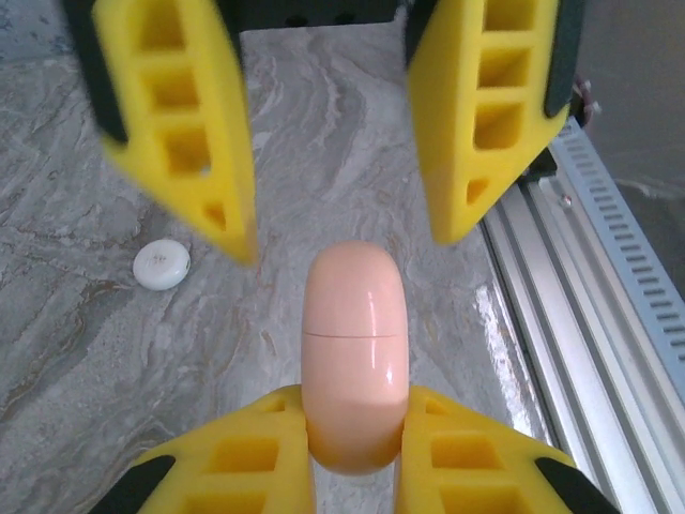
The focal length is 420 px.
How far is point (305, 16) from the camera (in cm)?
13.0
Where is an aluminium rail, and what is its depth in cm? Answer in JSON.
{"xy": [599, 311], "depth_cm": 33.7}
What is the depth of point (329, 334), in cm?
7.4
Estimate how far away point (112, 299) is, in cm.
37.8
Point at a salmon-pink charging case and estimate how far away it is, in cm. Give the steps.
Position in the image: (355, 343)
Opposite edges: (355, 241), (355, 473)
Apparent size = 473 − 241 = 232 px
Actual size ≈ 4.3 cm
Depth = focal length × actual size ÷ apparent size = 420 × 4.3 ÷ 232 = 7.8 cm
